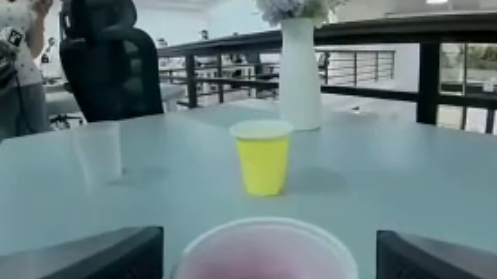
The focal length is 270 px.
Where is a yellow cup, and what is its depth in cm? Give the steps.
Location: (262, 155)
Edge pixels: (238, 157), (289, 157)
Size in pixels = 289 - 238 = 51 px
Physical size ≈ 5.7 cm
Depth = focal length · physical size / size in pixels = 270 · 5.7 / 51 = 30.2 cm
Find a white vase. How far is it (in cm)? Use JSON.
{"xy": [301, 74], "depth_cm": 56.8}
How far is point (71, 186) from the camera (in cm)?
33.4
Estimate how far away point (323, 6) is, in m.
0.511
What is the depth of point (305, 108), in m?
0.572
